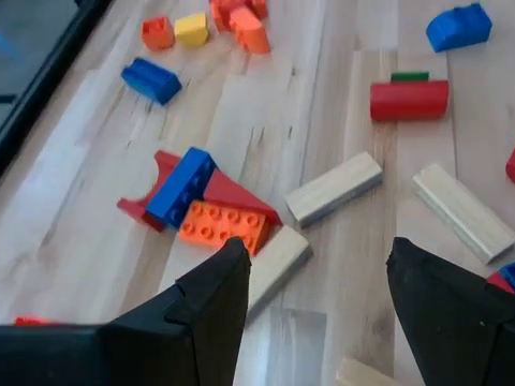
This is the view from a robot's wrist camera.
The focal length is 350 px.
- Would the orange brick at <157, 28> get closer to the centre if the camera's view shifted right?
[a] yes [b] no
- b
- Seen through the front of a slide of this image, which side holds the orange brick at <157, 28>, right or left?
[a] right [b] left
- b
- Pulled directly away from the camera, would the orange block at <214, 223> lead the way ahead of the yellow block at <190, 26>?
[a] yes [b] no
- b
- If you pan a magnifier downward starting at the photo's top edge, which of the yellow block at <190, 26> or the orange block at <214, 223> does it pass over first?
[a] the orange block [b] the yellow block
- b
